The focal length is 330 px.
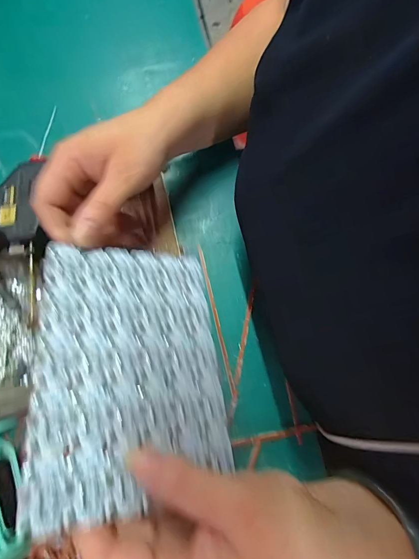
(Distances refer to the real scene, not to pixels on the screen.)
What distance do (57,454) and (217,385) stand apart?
0.096 m

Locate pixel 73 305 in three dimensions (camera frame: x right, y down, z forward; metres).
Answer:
(-0.082, 0.014, 0.198)

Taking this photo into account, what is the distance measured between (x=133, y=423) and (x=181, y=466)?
0.109 feet

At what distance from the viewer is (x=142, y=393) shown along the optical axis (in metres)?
0.193

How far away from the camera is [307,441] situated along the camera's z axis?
1.010 feet

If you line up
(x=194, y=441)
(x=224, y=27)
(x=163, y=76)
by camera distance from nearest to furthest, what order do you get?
(x=194, y=441) < (x=163, y=76) < (x=224, y=27)

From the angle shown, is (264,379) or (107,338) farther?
(264,379)

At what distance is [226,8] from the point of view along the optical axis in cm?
133.1

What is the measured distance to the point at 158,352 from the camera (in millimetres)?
210

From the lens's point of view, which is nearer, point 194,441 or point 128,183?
point 194,441

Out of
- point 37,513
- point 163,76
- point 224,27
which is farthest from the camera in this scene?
point 224,27

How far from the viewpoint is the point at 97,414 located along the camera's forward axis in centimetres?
17.9

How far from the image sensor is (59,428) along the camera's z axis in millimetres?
168

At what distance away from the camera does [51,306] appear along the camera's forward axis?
0.192 metres

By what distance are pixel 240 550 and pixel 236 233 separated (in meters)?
0.251

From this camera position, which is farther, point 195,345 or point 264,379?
point 264,379

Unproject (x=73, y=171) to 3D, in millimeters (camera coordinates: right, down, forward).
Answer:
(-95, -77, 222)

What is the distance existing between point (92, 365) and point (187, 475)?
7.5 cm

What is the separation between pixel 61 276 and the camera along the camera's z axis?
8.04 inches

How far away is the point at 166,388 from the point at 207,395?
0.027m

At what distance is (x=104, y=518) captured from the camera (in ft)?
0.526

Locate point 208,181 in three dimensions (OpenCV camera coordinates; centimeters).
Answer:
(-0.1, -10.9, 35.0)

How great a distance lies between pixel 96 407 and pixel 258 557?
3.87 inches
